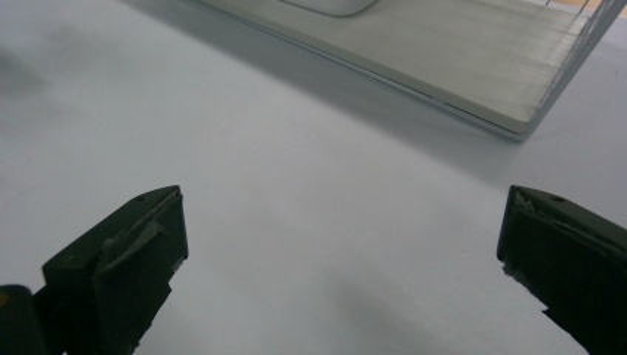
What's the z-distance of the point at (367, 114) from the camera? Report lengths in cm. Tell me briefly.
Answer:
In this image, the depth of the point at (367, 114) is roughly 22.6 centimetres.
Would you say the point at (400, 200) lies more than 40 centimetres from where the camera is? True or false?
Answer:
False.
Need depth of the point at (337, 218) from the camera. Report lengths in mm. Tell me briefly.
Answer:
Seen from the camera, the point at (337, 218) lies at a depth of 179 millimetres.
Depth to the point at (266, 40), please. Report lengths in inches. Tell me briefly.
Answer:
The distance between the lens and the point at (266, 40) is 11.4 inches.
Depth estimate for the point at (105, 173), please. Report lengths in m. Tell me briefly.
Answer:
The point at (105, 173) is at a depth of 0.206 metres.
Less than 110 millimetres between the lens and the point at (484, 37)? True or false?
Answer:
False.
